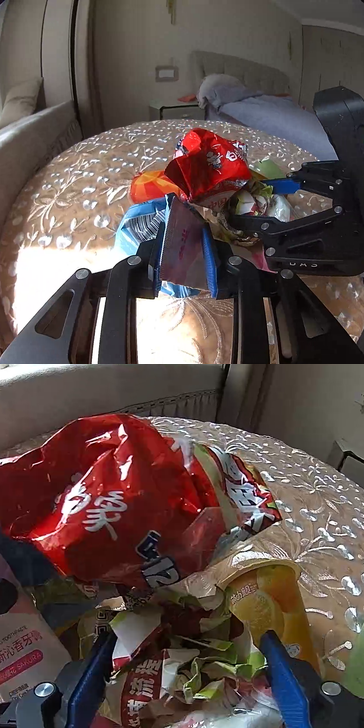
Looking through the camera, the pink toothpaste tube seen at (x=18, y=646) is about 103 mm away.
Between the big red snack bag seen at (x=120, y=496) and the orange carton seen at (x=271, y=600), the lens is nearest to the big red snack bag.
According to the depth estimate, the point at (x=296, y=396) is 1388 mm from the camera.
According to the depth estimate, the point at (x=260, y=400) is 1459 mm from the camera.
